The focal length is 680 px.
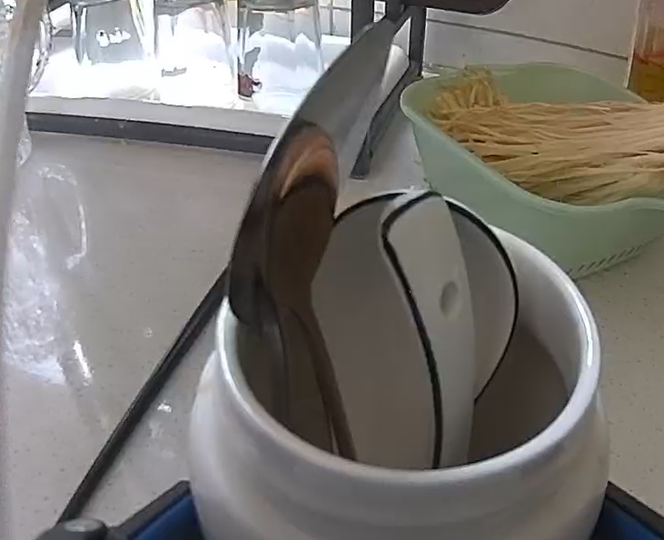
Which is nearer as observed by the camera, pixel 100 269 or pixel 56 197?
pixel 100 269

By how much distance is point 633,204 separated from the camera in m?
0.254

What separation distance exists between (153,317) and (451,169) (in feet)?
0.519

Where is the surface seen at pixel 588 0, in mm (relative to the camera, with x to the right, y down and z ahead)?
(176, -196, 424)

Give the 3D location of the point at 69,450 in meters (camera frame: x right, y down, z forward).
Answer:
(-0.110, 0.072, 0.255)

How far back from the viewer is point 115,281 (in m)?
0.340

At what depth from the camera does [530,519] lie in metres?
0.087

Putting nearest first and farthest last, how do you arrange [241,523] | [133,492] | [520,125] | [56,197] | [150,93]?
[241,523] → [133,492] → [520,125] → [56,197] → [150,93]

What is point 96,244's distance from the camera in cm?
36.5

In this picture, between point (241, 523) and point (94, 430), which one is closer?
point (241, 523)

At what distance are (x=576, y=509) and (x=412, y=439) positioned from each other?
30 mm

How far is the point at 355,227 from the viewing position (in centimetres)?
10.6

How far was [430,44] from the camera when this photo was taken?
48.5 centimetres

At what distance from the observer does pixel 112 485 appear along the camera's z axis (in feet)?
0.790

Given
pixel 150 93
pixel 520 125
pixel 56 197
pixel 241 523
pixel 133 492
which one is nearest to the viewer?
pixel 241 523

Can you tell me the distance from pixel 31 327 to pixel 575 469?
0.291 m

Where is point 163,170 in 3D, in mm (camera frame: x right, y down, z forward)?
(-109, -65, 418)

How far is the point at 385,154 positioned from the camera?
0.414 m

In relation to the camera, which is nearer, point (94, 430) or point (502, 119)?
point (94, 430)

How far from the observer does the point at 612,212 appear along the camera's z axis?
0.826ft

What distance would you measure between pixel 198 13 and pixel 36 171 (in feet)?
0.501

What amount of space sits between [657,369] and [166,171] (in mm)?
310

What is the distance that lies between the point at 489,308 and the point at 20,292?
295 mm
